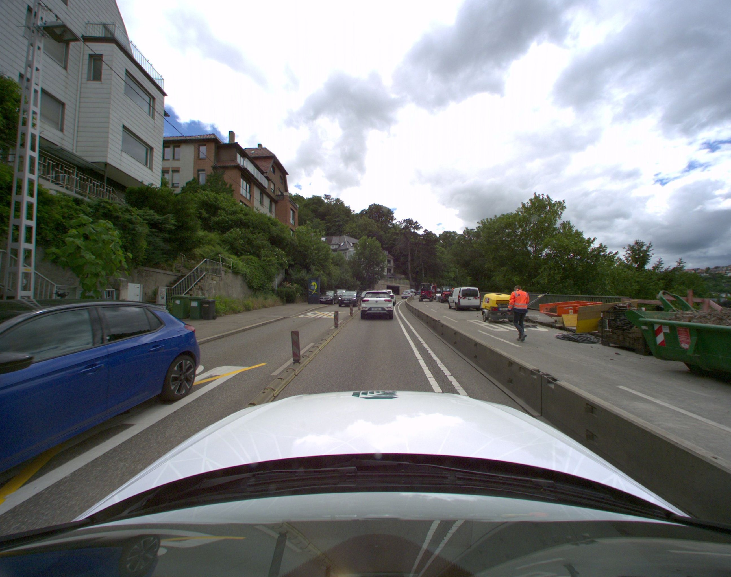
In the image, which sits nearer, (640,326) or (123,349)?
(123,349)

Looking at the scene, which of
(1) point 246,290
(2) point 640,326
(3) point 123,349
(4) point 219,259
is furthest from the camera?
(1) point 246,290

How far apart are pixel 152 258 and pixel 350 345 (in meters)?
11.4

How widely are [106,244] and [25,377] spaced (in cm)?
940

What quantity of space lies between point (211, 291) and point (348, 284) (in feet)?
89.6

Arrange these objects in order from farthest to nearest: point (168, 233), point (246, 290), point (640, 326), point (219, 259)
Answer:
point (246, 290) > point (219, 259) > point (168, 233) > point (640, 326)

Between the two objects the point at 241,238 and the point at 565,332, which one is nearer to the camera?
the point at 565,332

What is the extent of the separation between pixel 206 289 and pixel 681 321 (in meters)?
19.0

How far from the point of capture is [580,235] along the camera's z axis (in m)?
18.7

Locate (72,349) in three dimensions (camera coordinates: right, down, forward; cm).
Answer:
(-273, 56, 260)

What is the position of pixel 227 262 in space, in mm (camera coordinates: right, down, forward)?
(-9846, -1844, 19772)

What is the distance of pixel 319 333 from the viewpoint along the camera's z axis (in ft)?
32.0

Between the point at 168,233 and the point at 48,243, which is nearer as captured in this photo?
the point at 48,243

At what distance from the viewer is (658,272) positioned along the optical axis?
24.7m

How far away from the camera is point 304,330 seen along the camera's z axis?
10643 mm

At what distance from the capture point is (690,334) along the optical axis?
4664mm

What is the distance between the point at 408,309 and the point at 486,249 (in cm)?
1088

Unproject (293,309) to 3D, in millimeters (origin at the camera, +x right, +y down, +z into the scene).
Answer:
(-5259, 1482, 19974)

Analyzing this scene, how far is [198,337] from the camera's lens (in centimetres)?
435

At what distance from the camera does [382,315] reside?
14.2 metres

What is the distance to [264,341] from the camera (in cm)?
825

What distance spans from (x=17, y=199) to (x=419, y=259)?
76725 mm

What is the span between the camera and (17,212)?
8.47m
